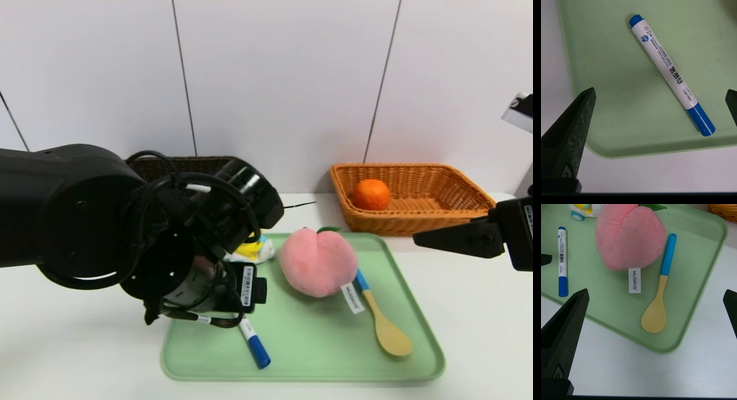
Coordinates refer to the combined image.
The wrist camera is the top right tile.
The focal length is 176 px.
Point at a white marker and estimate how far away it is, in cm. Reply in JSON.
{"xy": [667, 71], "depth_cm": 17.5}
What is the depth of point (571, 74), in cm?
18.6
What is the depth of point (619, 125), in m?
0.200
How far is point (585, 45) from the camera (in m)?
0.181
